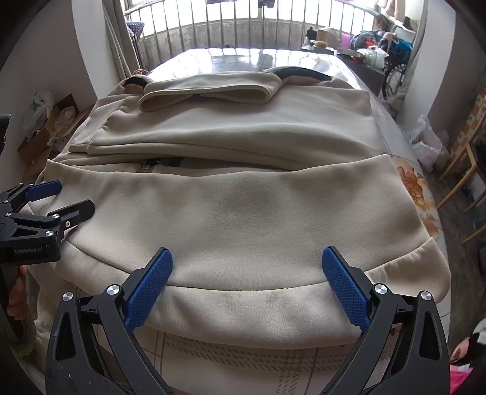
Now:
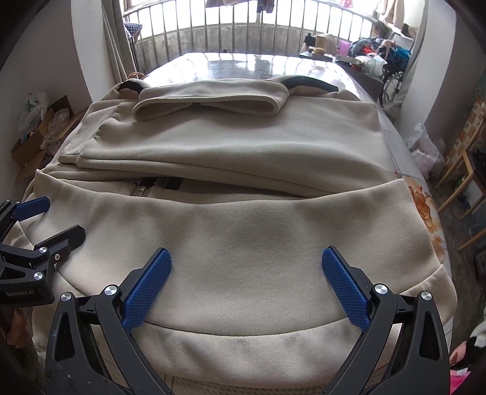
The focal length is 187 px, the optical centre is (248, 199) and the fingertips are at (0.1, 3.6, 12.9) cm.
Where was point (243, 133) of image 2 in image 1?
[237, 118]
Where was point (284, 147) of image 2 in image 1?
[271, 127]
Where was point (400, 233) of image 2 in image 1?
[384, 203]
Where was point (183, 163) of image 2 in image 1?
[183, 143]
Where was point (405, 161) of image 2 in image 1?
[398, 145]
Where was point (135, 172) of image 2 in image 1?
[141, 153]
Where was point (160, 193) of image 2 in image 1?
[162, 169]
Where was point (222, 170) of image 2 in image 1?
[218, 148]
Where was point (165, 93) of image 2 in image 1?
[168, 86]
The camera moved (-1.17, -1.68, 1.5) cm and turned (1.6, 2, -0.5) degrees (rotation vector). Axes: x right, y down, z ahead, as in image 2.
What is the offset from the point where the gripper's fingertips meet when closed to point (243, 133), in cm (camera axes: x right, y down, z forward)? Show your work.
Match in image 1: (237, 118)
Lens distortion: small
Corrected for the turn = (237, 118) rotated by (-1.6, -2, 0.5) degrees = (231, 124)
Disparity in x = 231 - 243 = -12 px
Pixels from centre = 231 - 248 = -17 px
Depth = (focal length * move right - pixels from centre * move ahead) / disparity = (187 * (-1.17) - (-17) * 1.5) / (-12) = (-218.79 - (-25.5)) / (-12) = -193.29 / (-12) = 16.1 cm
Right of the camera ≈ -0.5 cm
Down from the camera ≈ -5.9 cm
Offset = (right, down, depth) - fingertips = (-0.5, -5.9, 16.1) - (0.1, 3.6, 12.9) = (-0.6, -9.5, 3.2) cm
Between the fingers? no
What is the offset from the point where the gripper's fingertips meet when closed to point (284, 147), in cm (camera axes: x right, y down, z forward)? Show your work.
Match in image 1: (271, 127)
Lens distortion: small
Corrected for the turn = (271, 127) rotated by (-1.6, -2, 0.5) degrees = (265, 133)
Disparity in x = 265 - 284 = -19 px
Pixels from centre = 265 - 248 = 17 px
Depth = (focal length * move right - pixels from centre * move ahead) / disparity = (187 * (-1.17) - 17 * 1.5) / (-19) = (-218.79 - 25.5) / (-19) = -244.29 / (-19) = 12.9 cm
Right of the camera = (x - centre x) * depth / focal length = (284 - 248) * 12.9 / 187 = 2.5 cm
Down from the camera = (y - centre y) * depth / focal length = (147 - 199) * 12.9 / 187 = -3.6 cm
Offset = (right, down, depth) - fingertips = (2.5, -3.6, 12.9) - (0.1, 3.6, 12.9) = (2.4, -7.2, 0.0) cm
Between the fingers? no
